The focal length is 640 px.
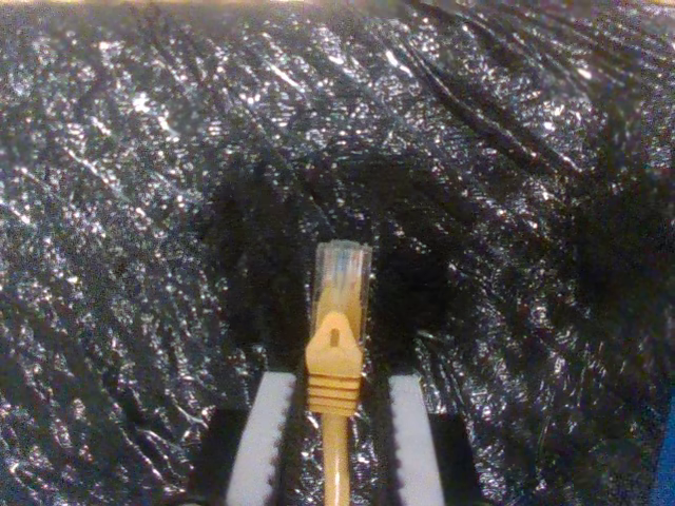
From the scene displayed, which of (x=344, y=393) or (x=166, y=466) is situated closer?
(x=344, y=393)

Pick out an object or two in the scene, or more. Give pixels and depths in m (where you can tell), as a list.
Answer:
- cable [338, 348]
- black bubble wrap [137, 190]: 0.138 m

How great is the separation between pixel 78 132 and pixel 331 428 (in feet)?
0.271

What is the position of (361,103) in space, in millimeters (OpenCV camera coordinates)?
(3, -31, 136)

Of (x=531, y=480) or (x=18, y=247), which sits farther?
(x=531, y=480)

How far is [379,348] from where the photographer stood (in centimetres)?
15.2

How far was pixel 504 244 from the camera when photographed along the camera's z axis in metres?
0.147

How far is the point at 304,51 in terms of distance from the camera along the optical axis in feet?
0.436

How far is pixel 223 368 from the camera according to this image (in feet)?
0.499

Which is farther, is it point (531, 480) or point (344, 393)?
point (531, 480)

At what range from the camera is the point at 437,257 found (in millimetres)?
147

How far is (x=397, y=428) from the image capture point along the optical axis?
10.7 cm

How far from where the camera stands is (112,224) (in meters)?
0.140

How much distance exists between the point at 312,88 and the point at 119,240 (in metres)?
0.054

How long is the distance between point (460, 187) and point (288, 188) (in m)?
0.038

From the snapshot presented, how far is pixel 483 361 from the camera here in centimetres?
15.6

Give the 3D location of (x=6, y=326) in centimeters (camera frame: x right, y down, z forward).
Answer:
(-7.6, 1.7, 14.5)

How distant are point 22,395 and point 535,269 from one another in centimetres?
12.3
